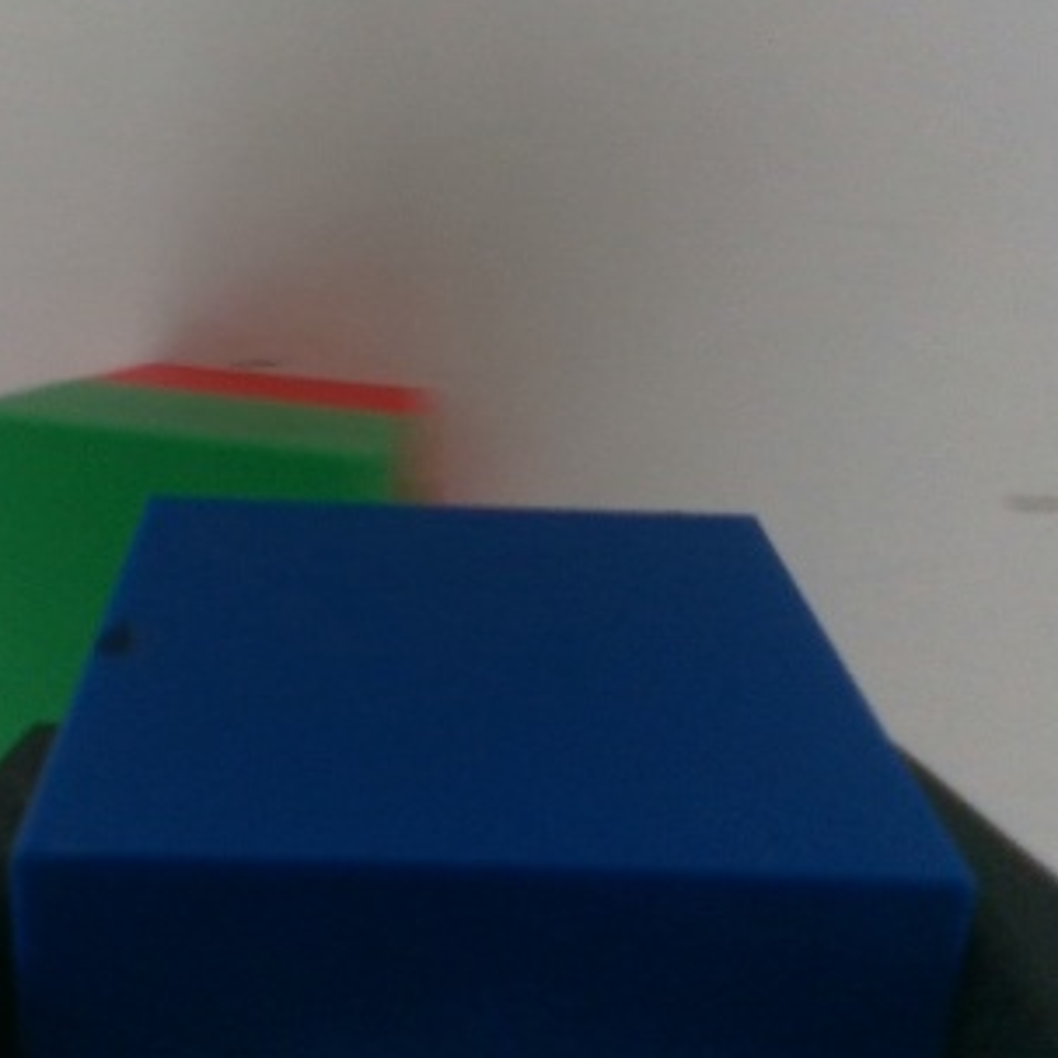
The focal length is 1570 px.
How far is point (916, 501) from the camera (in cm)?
26.7
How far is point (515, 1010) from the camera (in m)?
0.09
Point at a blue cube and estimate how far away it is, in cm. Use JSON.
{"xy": [487, 762], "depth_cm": 10.0}
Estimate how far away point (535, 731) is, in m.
0.10
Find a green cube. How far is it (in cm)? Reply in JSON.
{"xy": [82, 515], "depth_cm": 17.8}
